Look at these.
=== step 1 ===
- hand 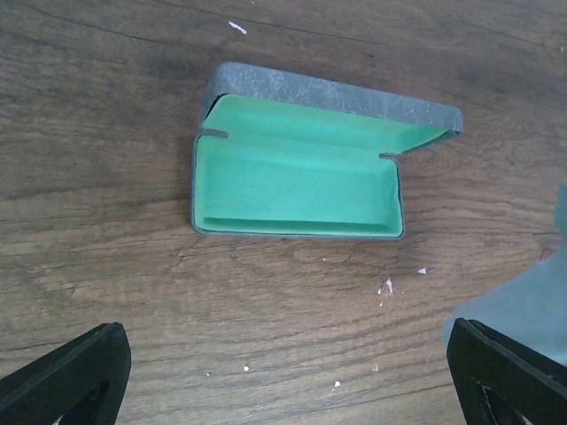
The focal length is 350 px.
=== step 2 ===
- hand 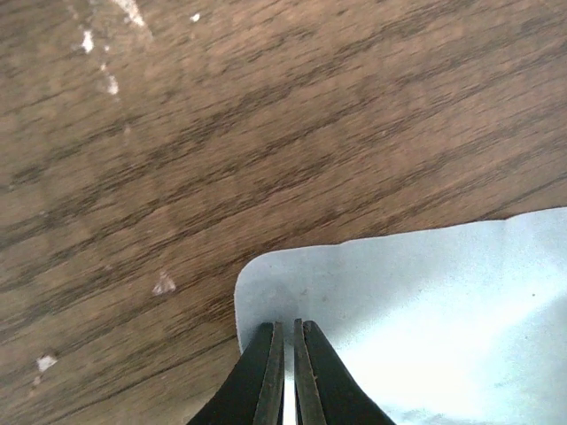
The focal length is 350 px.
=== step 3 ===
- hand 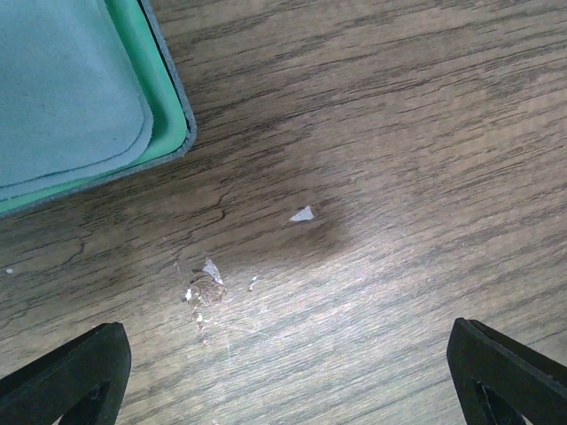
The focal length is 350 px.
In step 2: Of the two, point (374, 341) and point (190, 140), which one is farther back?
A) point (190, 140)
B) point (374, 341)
B
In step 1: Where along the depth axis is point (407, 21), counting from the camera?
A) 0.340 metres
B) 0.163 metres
A
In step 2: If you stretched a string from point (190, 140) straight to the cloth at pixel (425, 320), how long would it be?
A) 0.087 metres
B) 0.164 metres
A
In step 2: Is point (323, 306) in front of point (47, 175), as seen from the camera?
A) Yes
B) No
B
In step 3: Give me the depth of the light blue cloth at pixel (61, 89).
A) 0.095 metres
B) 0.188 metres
A
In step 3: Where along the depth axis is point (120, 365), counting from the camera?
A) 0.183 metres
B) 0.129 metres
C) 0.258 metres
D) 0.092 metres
D
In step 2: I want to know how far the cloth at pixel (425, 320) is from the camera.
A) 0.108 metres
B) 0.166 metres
A
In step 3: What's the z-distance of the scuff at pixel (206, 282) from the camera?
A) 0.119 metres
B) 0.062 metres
A
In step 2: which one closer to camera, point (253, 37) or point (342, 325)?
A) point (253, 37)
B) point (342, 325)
A
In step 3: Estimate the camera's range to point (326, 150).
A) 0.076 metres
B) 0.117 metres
B
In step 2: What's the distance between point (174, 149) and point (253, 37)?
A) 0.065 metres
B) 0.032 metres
B
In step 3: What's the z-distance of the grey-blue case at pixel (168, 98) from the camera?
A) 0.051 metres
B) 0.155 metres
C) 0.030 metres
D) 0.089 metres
D
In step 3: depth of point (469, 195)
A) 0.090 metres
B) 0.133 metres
B
